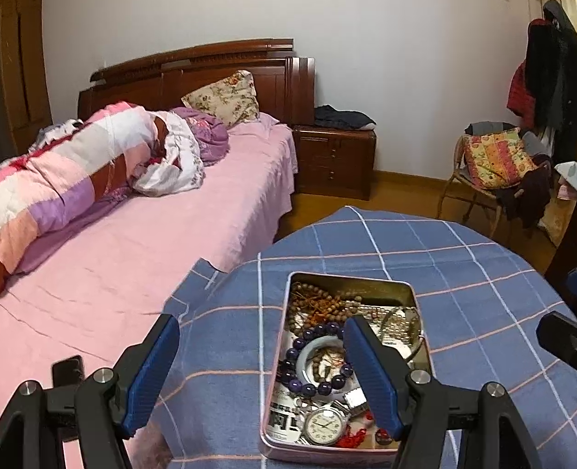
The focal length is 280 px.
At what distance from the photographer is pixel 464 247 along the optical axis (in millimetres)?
442

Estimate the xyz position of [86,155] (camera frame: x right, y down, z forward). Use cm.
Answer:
(-61.6, -25.5, 69.1)

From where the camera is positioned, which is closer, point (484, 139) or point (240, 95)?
point (484, 139)

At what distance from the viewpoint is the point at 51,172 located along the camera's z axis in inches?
24.27

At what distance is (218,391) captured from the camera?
0.760 feet

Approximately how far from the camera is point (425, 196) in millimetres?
2008

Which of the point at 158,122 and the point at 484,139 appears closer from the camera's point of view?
the point at 158,122

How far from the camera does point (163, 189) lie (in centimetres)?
91.1

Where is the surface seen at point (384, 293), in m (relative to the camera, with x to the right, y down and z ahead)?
(0.116, 0.069, 0.321)

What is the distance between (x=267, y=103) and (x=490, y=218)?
1528mm

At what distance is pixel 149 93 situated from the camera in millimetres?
1774

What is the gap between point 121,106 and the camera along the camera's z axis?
84.2cm

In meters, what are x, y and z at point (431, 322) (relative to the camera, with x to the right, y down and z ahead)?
(0.185, 0.109, 0.318)

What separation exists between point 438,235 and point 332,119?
154.7 cm

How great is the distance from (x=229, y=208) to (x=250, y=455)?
28.97 inches

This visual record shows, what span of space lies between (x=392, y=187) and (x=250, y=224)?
1610 mm

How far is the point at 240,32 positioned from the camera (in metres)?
1.68

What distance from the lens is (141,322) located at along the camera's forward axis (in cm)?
46.7

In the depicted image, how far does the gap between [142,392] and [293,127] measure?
185.1cm

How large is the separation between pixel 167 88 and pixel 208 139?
1021 millimetres

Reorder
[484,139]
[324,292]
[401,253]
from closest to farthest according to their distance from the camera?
[324,292] → [401,253] → [484,139]

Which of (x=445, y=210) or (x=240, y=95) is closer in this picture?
(x=240, y=95)

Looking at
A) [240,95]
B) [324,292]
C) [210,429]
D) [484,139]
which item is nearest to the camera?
[210,429]
